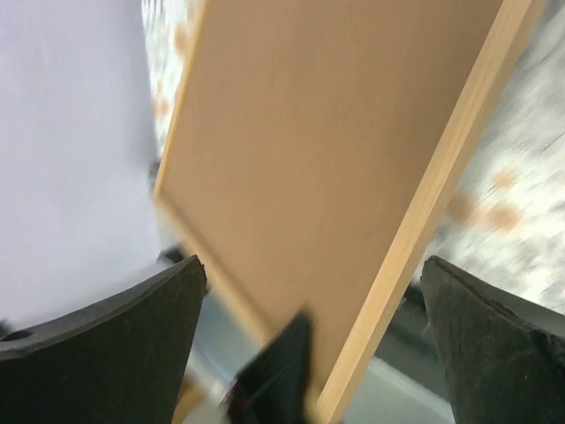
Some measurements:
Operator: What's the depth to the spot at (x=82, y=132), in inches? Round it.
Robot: 29 inches
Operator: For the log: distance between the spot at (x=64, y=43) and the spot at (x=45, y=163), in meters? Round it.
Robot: 0.21 meters
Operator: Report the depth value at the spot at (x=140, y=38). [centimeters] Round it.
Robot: 75 centimeters
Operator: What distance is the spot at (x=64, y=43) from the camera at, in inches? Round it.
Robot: 26 inches
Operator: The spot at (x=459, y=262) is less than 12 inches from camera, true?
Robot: nope
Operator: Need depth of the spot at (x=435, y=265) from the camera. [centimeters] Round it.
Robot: 13 centimeters
